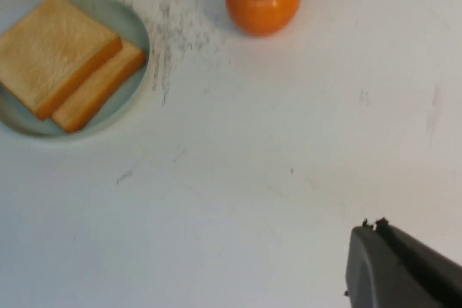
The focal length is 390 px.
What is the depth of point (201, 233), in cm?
35.9
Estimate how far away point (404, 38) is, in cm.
42.6
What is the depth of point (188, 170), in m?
0.390
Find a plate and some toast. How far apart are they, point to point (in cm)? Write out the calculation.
Plate: at (129, 22), depth ≈ 47.3 cm
Toast: at (54, 47), depth ≈ 41.1 cm
Difference in the image plane ≈ 8.0 cm
Depth difference = 47.3 - 41.1 = 6.2 cm
Total distance = sqrt(difference in the image plane^2 + depth difference^2) = sqrt(8.0^2 + 6.2^2) = 10.1 cm
